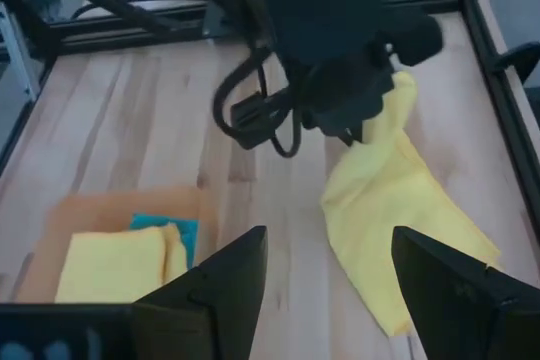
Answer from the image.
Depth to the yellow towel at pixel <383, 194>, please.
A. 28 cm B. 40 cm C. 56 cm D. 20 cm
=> B
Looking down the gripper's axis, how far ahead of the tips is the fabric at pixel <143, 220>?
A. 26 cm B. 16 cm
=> A
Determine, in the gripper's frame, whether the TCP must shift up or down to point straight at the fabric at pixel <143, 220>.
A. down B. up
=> A
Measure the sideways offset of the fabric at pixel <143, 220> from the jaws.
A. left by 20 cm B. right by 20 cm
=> A
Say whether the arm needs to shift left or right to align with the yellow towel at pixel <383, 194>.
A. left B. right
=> B
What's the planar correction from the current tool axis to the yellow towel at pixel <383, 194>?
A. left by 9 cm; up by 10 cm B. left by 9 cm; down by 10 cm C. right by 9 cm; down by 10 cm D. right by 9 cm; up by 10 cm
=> C
